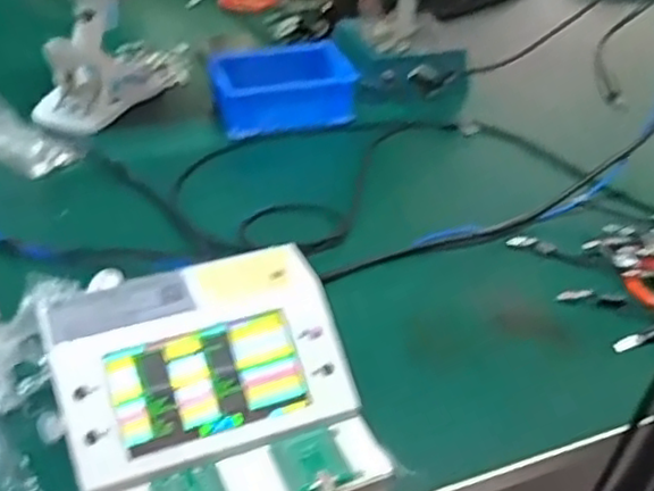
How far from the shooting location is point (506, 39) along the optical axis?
45.63 inches

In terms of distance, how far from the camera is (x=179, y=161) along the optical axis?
2.495 ft

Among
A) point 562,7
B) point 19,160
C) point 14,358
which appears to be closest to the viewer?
point 14,358

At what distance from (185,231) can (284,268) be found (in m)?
0.191

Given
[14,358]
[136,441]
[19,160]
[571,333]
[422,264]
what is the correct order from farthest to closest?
[19,160] > [422,264] > [571,333] > [14,358] > [136,441]

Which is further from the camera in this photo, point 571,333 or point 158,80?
point 158,80

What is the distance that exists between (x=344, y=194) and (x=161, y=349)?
0.306 m

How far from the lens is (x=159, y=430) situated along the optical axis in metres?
0.425

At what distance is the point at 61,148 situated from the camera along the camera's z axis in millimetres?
739

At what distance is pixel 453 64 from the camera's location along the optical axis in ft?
2.868

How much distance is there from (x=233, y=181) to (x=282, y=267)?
25.6 centimetres

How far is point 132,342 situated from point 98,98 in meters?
0.444

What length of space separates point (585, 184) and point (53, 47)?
21.93 inches

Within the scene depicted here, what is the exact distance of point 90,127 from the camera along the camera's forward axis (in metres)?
0.767

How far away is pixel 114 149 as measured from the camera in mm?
765

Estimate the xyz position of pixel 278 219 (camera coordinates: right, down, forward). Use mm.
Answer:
(-43, -22, 671)

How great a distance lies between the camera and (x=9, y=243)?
2.037ft

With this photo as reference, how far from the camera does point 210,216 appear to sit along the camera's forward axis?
2.215ft

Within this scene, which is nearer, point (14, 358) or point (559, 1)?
point (14, 358)

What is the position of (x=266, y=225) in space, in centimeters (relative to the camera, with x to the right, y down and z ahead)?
(-5.4, -1.7, 66.3)

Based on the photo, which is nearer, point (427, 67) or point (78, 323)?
point (78, 323)

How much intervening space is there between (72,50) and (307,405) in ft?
1.724

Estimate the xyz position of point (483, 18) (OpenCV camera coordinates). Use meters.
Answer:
(0.242, -0.350, 1.198)
